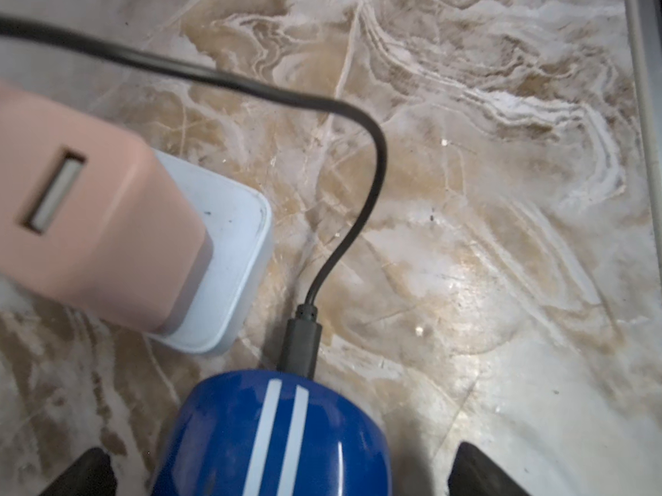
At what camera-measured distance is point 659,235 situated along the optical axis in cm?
13.7

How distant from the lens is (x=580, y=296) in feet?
0.422

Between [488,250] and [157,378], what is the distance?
0.359ft

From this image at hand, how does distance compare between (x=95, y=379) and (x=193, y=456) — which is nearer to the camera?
(x=193, y=456)

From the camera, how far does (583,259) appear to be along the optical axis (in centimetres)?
13.2

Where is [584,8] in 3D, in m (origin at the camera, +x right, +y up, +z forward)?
(0.095, 0.086, 0.161)

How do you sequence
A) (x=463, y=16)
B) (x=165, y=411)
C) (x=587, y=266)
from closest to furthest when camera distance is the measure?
(x=165, y=411) → (x=587, y=266) → (x=463, y=16)

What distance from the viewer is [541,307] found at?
127 mm

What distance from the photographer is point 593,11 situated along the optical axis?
16.1 cm

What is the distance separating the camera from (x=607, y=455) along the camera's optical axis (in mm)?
116

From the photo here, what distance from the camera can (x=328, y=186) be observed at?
5.19 inches

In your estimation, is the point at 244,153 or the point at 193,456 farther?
the point at 244,153

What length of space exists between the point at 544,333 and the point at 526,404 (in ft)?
0.068

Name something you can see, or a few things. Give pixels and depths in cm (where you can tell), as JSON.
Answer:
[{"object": "blue electric shaver", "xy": [269, 483], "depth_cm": 7.5}, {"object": "pink adapter", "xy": [48, 211], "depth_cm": 4.9}, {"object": "black cable", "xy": [380, 168]}]

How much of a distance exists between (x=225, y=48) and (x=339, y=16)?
4.6 cm

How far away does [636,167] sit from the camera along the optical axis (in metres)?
0.143

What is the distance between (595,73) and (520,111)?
0.032m

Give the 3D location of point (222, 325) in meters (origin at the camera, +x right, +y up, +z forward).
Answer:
(-0.027, -0.018, 0.092)
